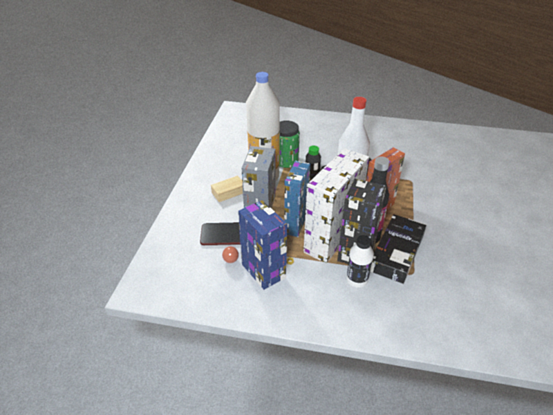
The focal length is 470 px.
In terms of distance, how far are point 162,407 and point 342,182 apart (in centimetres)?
115.5

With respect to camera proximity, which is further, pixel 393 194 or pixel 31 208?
pixel 31 208

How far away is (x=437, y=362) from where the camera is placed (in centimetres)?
91.7

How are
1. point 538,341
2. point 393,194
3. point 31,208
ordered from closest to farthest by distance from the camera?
1. point 538,341
2. point 393,194
3. point 31,208

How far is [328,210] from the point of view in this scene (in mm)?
1006

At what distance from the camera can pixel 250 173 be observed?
3.738 ft

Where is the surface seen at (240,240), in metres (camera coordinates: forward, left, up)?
(1.050, 0.079, -0.073)

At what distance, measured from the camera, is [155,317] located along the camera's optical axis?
1.00 metres

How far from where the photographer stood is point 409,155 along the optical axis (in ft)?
4.74

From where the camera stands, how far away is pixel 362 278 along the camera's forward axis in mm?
1037

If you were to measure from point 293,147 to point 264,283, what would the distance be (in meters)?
0.47

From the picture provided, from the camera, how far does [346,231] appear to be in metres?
1.04

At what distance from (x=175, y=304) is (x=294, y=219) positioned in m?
0.34

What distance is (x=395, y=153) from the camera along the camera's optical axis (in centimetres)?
116.2

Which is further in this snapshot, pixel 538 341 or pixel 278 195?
pixel 278 195

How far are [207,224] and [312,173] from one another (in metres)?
0.35

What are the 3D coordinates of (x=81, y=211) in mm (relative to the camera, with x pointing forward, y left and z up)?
(2464, 1020, -24)

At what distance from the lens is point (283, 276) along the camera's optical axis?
3.496ft

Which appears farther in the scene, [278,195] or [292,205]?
[278,195]

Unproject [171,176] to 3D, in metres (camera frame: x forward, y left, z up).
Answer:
(2.699, 0.601, 0.181)

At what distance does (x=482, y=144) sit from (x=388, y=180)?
0.51 metres

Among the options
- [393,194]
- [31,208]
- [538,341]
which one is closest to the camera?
[538,341]

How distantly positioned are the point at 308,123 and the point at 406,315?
0.80 metres
